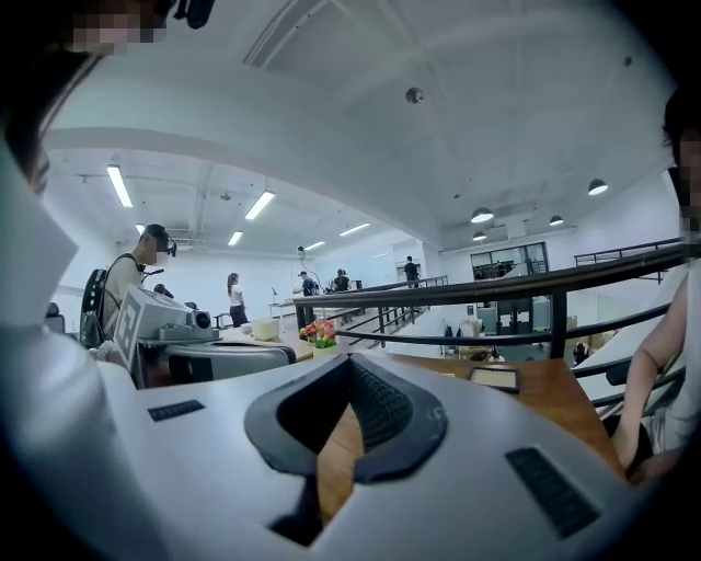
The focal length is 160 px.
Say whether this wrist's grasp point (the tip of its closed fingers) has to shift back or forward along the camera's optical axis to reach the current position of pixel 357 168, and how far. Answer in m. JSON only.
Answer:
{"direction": "forward", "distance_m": 2.125}

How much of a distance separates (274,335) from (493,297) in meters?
1.233

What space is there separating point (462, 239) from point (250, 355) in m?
7.818

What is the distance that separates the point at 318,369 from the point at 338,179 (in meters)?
2.304

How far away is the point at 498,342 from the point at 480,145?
3.746 m

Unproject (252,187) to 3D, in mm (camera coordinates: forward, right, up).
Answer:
(3375, -2369, 2114)

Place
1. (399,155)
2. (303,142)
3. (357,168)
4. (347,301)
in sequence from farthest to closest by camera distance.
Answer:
(399,155) → (357,168) → (303,142) → (347,301)

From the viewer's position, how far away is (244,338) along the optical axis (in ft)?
3.564

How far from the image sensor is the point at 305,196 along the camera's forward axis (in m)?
4.059

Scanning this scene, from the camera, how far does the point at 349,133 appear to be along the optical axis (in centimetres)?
209.7

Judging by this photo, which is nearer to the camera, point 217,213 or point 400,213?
point 400,213

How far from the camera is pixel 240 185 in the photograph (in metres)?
3.197

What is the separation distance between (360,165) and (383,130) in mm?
841

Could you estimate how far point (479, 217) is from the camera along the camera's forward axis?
302.9 centimetres

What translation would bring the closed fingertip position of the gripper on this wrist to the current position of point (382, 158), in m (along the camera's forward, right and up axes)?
(2.587, 0.598, 2.247)

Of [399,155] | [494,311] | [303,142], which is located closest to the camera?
[303,142]

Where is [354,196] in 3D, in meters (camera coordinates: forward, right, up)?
(2.178, 0.045, 1.101)

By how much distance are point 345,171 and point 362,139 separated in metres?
0.890

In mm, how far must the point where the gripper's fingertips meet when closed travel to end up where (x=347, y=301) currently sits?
823

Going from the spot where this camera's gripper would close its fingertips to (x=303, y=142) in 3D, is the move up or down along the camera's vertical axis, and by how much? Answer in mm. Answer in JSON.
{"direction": "up", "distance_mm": 1561}

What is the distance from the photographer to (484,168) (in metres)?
2.691

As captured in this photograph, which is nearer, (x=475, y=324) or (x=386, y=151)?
(x=386, y=151)

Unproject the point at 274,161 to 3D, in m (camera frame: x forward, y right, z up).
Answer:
(1.308, -0.726, 1.082)

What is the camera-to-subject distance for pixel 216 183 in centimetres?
285.0

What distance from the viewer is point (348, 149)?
208.6 cm

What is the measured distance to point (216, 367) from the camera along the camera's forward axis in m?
0.094

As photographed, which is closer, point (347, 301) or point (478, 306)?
point (347, 301)
